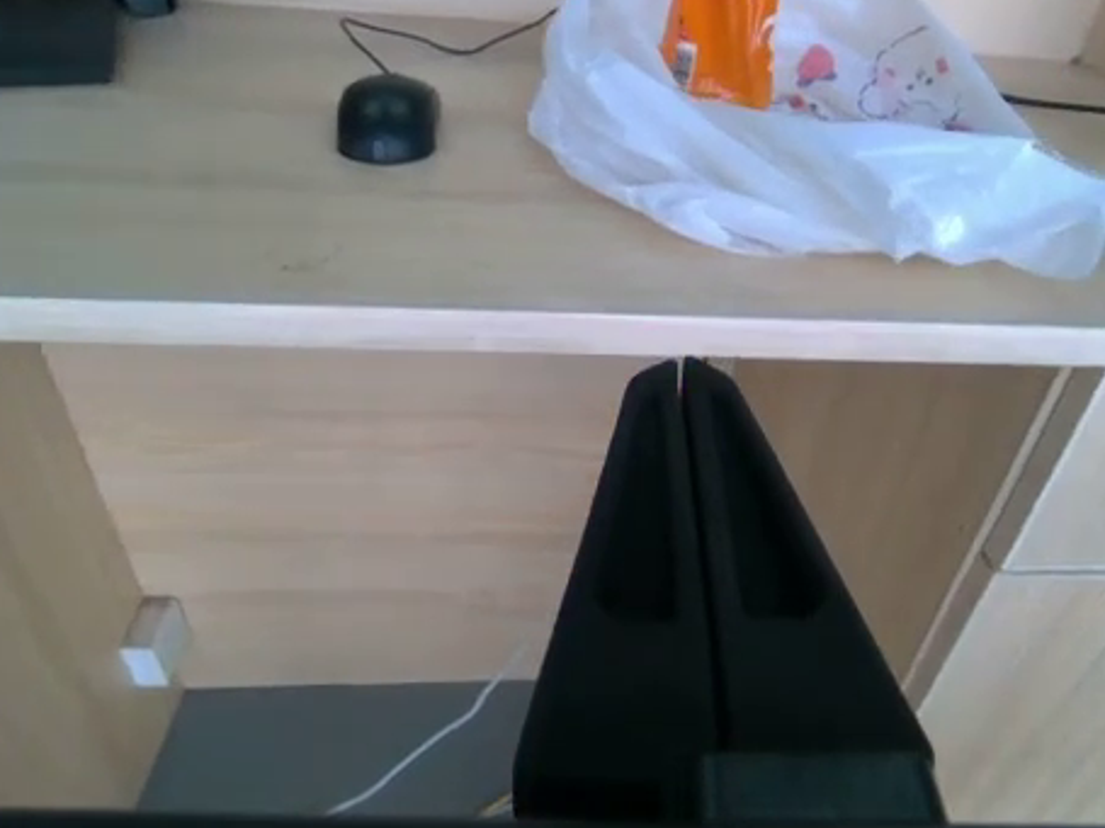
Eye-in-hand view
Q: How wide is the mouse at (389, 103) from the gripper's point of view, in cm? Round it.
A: About 5 cm.
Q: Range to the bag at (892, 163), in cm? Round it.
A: About 27 cm.
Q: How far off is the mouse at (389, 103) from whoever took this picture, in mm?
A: About 406 mm.
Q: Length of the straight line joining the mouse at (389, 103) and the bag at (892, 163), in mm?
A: About 266 mm.
